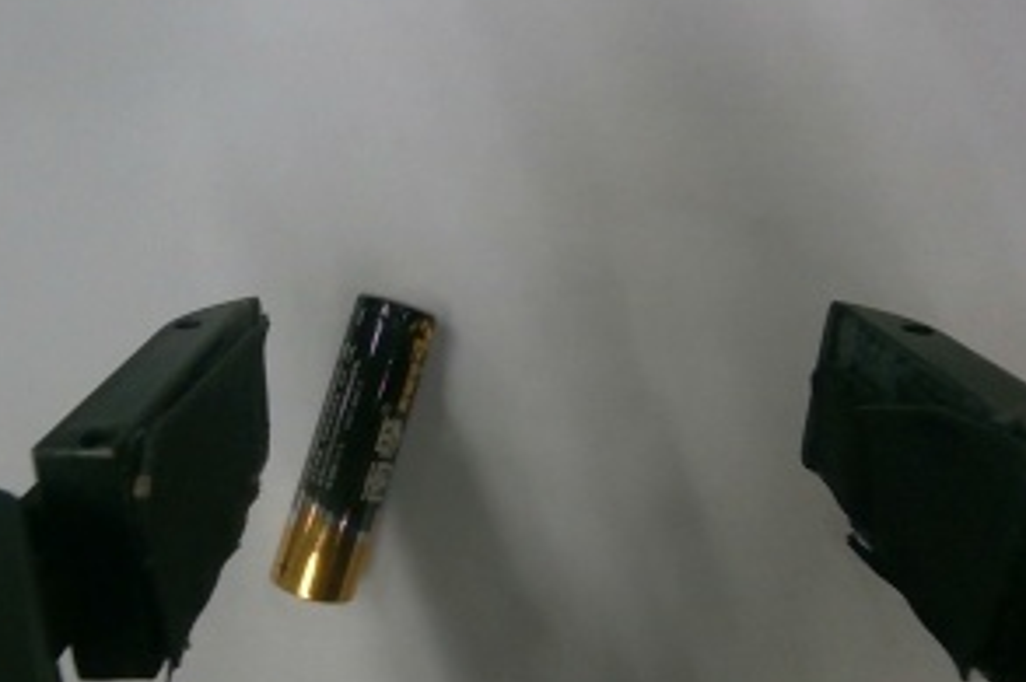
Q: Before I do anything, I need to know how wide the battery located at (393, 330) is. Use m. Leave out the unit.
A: 0.014
